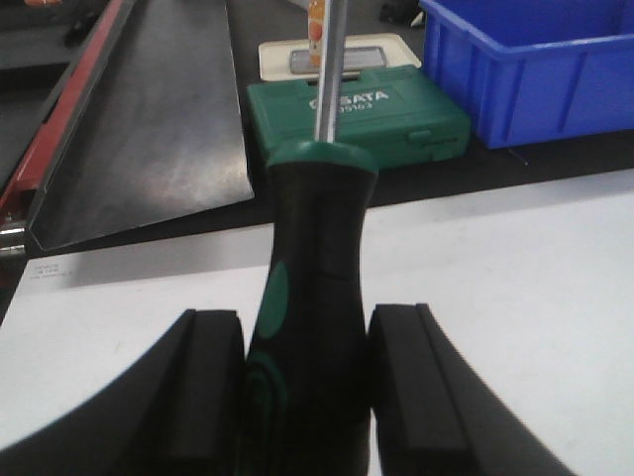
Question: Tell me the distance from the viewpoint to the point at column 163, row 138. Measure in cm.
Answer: That's 87.9cm.

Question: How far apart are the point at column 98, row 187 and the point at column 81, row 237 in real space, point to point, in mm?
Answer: Around 128mm.

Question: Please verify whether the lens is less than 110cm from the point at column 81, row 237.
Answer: Yep.

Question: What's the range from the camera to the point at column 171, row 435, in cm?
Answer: It's 7.8cm away.

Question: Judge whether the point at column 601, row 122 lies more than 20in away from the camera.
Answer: Yep.

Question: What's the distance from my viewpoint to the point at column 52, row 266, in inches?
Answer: Around 28.3in.

